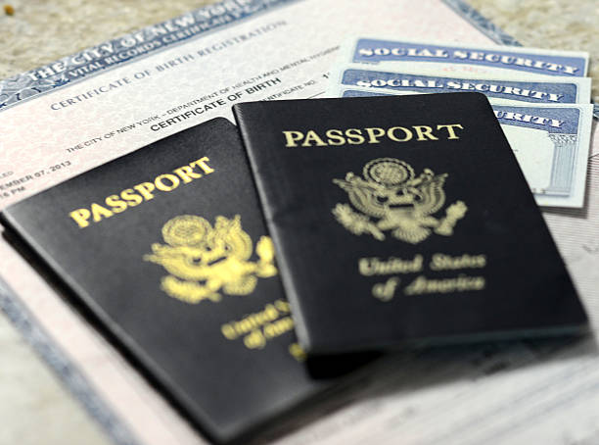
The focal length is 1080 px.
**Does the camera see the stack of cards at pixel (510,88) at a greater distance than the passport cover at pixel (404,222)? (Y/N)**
Y

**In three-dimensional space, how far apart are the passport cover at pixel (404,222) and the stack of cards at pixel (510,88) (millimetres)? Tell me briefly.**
I get 98 millimetres.

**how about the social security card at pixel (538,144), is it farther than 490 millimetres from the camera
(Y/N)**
N

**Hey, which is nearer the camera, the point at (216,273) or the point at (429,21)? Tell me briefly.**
Pretty sure it's the point at (216,273).

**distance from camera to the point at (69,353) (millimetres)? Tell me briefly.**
Depth: 325 millimetres.

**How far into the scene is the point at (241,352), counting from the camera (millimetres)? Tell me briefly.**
It's roughly 315 millimetres from the lens.

